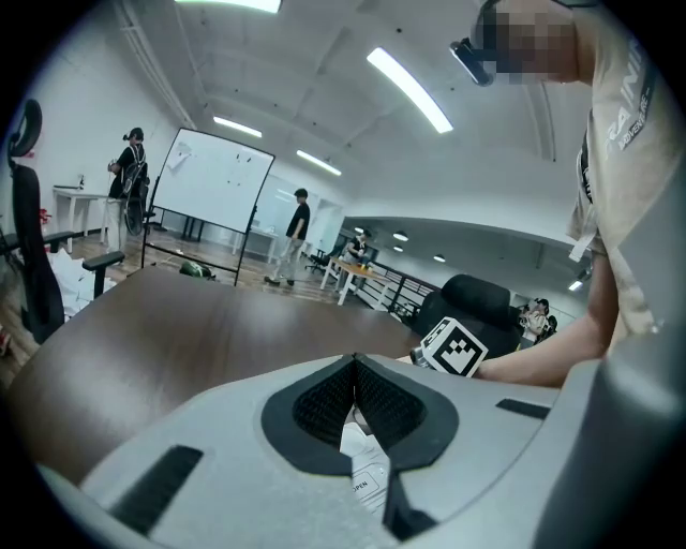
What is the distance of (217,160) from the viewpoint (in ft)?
3.806

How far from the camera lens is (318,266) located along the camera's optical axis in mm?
5045

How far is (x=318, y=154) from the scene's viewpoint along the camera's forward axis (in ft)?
13.748

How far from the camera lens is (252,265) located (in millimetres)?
3224

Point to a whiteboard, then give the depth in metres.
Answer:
(220, 186), 1.265 metres

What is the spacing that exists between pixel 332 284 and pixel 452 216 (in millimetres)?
3105

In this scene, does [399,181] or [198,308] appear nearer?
[198,308]

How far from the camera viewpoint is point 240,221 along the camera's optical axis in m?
1.465

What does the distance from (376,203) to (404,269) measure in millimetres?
2296

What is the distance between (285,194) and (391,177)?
117.08 inches

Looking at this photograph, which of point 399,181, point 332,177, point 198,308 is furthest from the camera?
point 332,177

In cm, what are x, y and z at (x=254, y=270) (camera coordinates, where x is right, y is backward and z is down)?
(-186.7, -298.7, -8.9)

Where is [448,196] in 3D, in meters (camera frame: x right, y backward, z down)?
(1.776, -2.437, -1.388)

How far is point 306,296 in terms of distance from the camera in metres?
2.748

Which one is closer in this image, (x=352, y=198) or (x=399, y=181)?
(x=399, y=181)

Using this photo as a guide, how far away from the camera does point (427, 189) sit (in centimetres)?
282.2

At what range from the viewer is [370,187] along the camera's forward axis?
444.7 centimetres

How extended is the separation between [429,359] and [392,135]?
4000 mm
